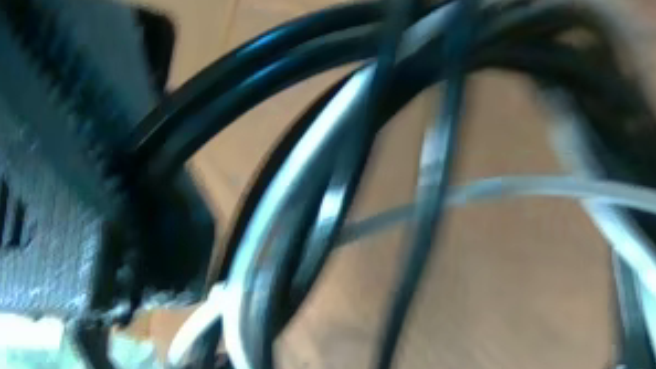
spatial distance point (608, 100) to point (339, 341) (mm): 396
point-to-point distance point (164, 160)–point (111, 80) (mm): 27
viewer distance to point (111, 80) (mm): 128
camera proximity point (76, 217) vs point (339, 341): point (76, 217)
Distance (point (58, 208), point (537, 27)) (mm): 73
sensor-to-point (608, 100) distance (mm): 116
